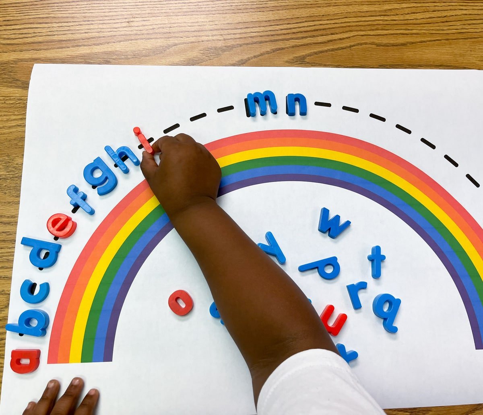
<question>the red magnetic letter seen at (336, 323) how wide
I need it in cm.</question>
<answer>Roughly 2.3 centimeters.</answer>
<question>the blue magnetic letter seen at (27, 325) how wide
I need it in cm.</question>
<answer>Roughly 2.1 centimeters.</answer>
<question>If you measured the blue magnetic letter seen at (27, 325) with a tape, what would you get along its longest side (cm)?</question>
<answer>It's 3.5 centimeters long.</answer>
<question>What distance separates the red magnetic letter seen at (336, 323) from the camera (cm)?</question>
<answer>The red magnetic letter seen at (336, 323) sits about 44.5 centimeters away.</answer>
